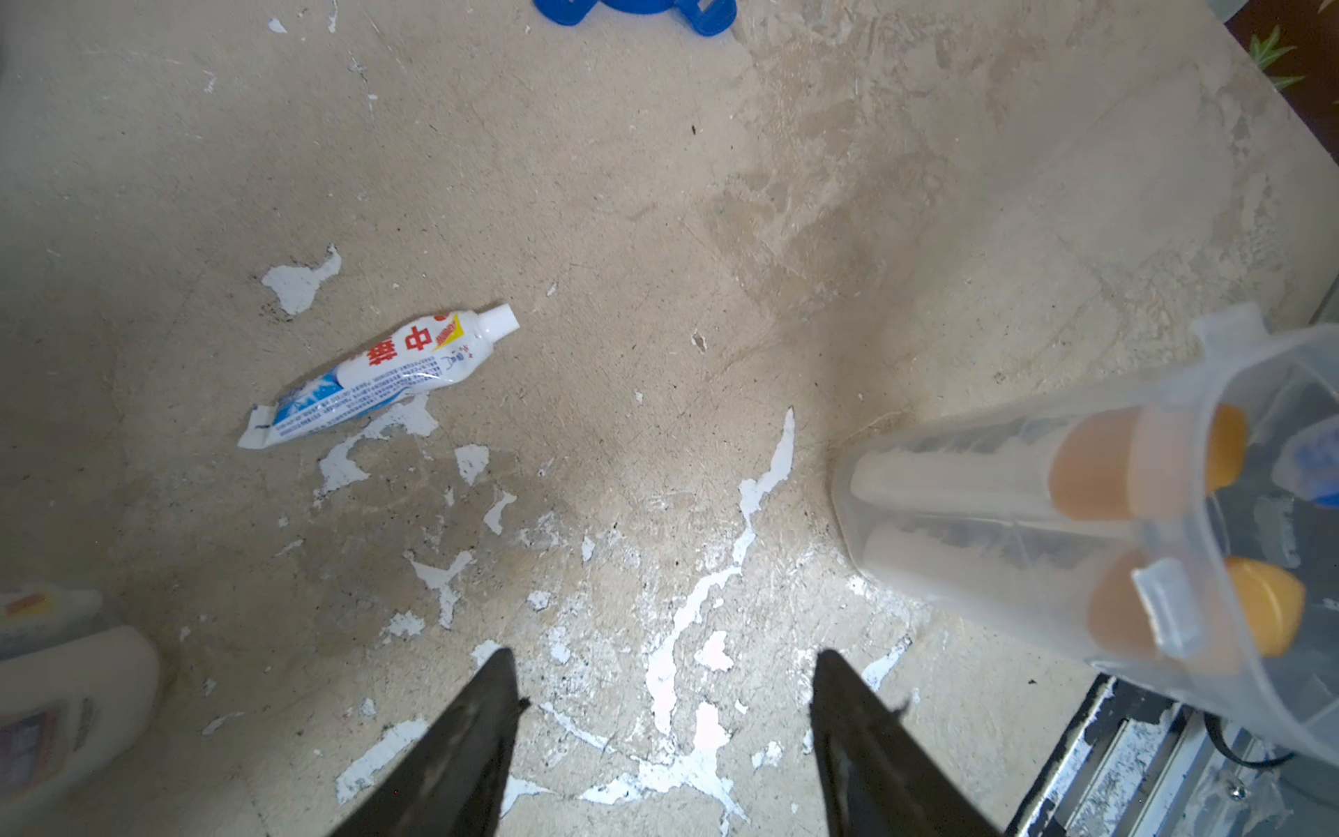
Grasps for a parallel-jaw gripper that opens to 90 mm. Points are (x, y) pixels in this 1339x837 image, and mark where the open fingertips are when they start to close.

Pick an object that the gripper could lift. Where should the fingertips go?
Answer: [[370, 319], [413, 427]]

